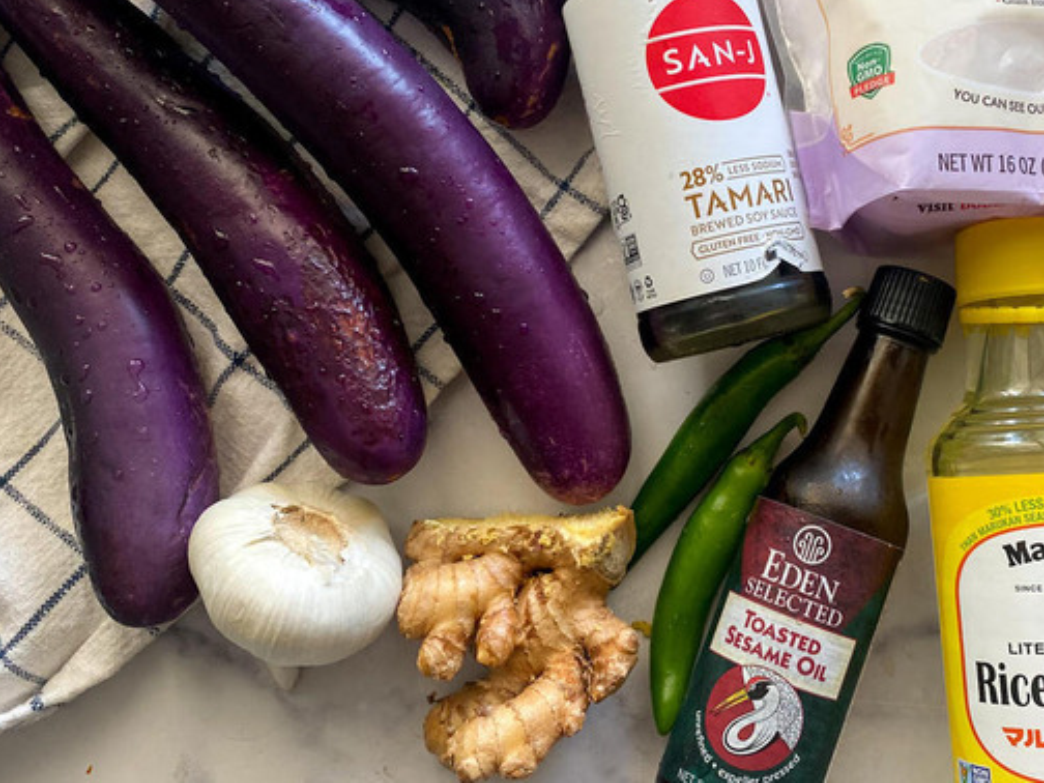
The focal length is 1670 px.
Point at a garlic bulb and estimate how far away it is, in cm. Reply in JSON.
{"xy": [297, 572], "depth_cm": 43.1}
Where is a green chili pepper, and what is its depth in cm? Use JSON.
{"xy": [703, 568], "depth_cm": 46.5}
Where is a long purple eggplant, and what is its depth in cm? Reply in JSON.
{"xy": [224, 201], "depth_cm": 44.1}
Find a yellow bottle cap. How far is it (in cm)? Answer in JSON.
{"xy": [1018, 270], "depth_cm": 42.6}
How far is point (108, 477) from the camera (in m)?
0.436
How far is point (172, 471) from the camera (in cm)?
44.0
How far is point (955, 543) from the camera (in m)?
0.426
